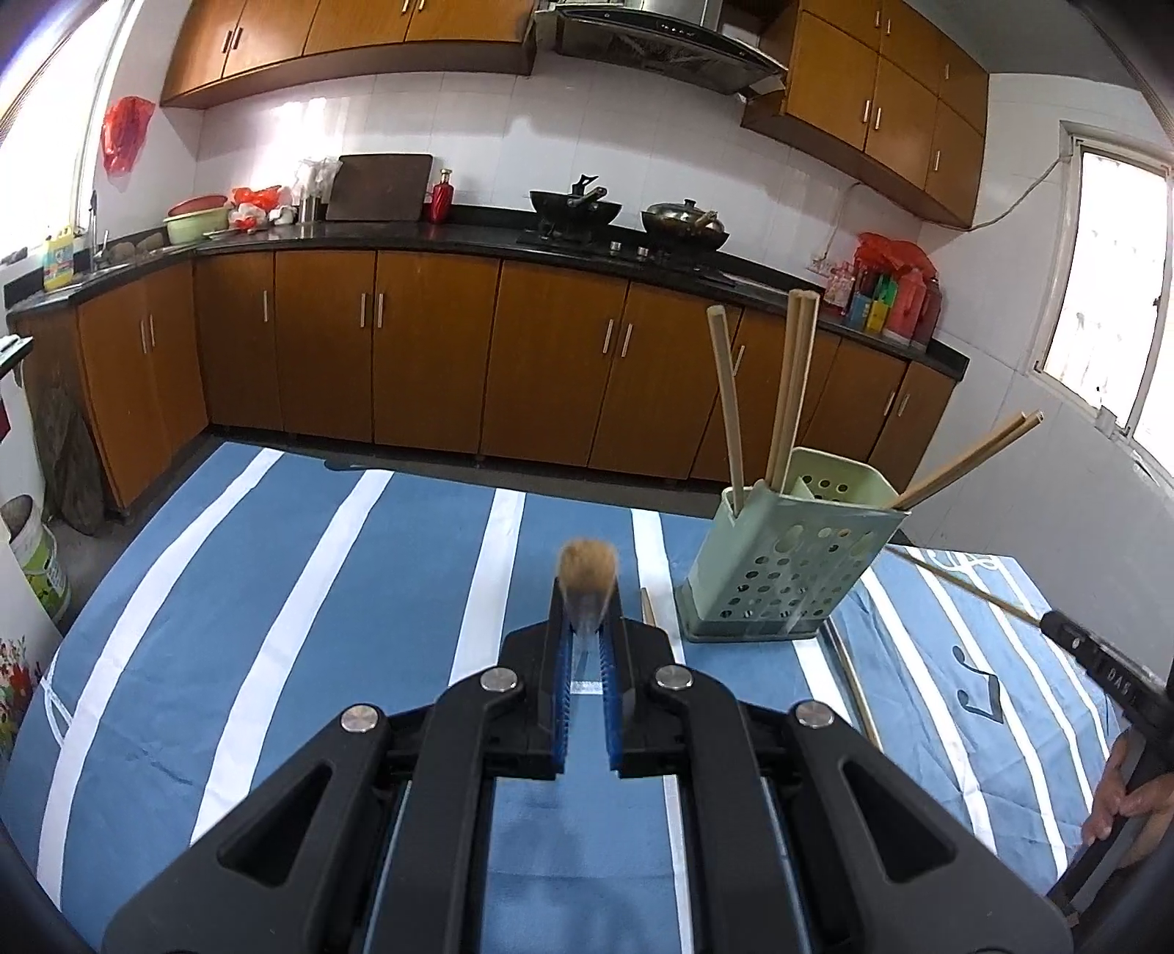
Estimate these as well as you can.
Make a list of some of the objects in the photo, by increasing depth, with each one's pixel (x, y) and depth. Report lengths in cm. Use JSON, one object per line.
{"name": "green plastic utensil holder", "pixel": [776, 570], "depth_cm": 28.5}
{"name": "red plastic bag", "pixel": [268, 199], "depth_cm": 128.6}
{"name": "black wok", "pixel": [563, 210], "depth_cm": 129.0}
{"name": "dark cutting board", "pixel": [373, 187], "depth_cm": 139.1}
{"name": "black wok", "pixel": [668, 235], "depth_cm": 139.1}
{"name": "red bottle", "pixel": [440, 205], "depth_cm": 146.7}
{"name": "red bottle", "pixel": [900, 325], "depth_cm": 155.9}
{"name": "red bottle", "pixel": [926, 326], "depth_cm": 157.8}
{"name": "red plastic bag", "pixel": [875, 251], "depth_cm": 158.7}

